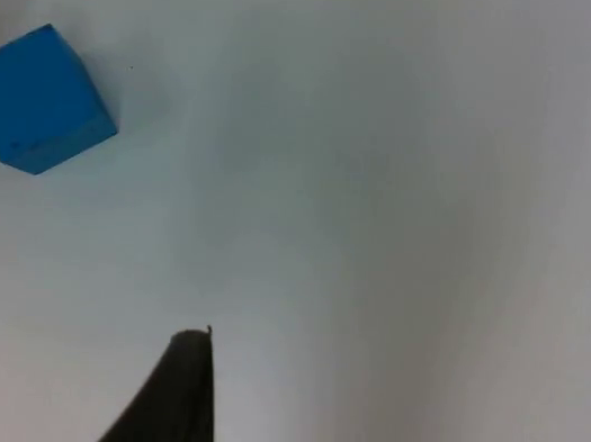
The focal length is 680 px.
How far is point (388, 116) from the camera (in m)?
0.356
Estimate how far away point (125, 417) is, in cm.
8.9
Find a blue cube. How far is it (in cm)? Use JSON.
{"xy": [37, 105], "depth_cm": 31.2}
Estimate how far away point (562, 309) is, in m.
0.340
